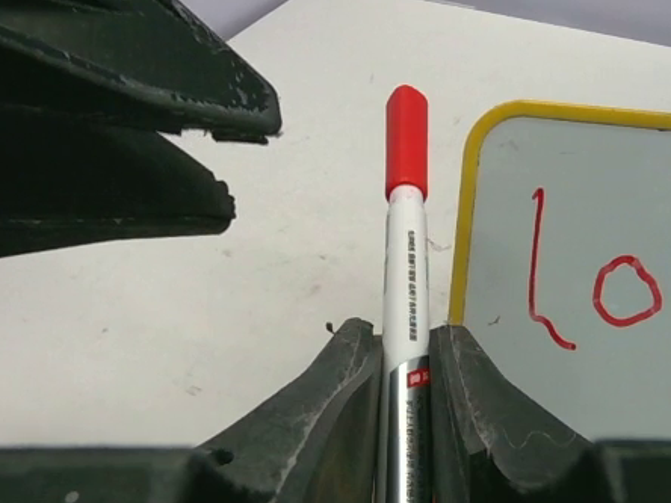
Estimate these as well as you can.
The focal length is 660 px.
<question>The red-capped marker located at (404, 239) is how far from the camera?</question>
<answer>15 cm</answer>
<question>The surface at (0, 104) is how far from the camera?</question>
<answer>12 cm</answer>
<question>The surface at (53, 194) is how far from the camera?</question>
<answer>15 cm</answer>
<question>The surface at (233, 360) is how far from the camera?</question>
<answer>42 cm</answer>
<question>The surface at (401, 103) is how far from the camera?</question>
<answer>18 cm</answer>
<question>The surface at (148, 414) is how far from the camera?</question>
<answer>40 cm</answer>
